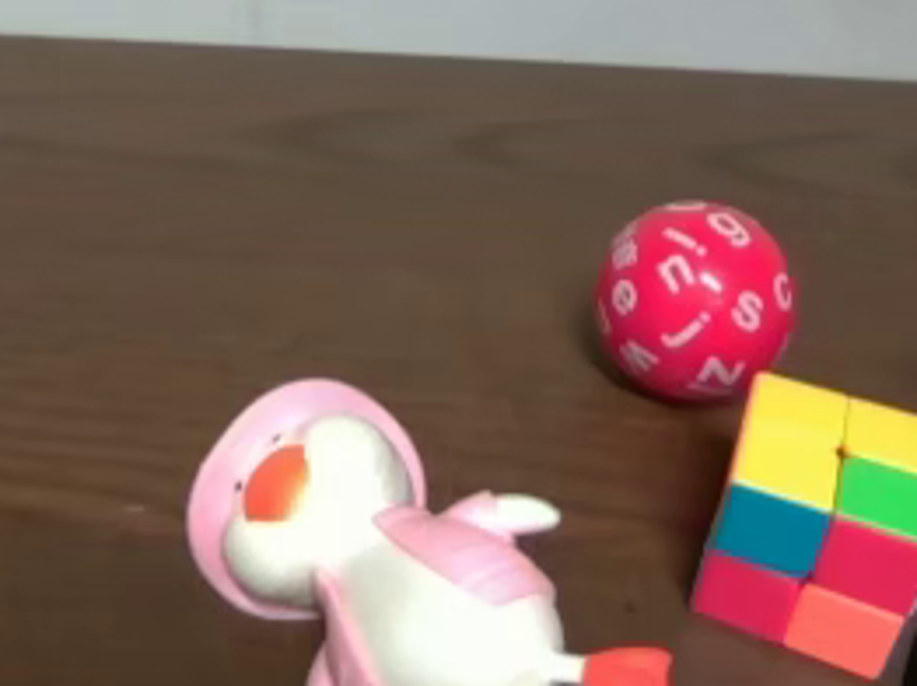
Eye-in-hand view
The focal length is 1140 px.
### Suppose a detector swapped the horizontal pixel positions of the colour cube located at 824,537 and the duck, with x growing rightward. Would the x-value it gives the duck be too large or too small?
too large

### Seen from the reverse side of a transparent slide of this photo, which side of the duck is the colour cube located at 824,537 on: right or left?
left

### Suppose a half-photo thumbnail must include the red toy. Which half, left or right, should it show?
right

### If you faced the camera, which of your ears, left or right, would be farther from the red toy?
right

